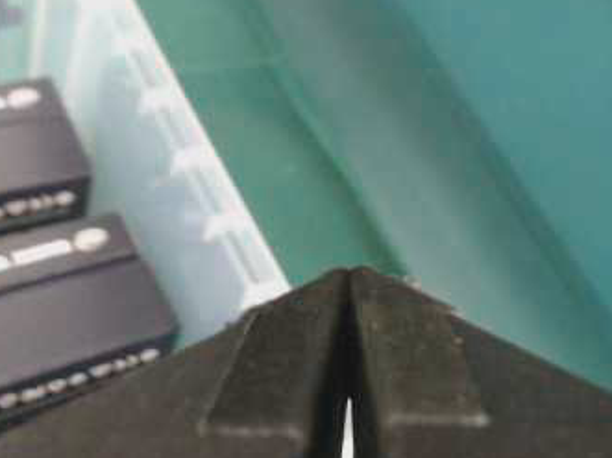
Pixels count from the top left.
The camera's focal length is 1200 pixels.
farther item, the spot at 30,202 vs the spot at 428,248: spot at 428,248
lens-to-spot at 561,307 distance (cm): 56
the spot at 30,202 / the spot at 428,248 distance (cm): 23
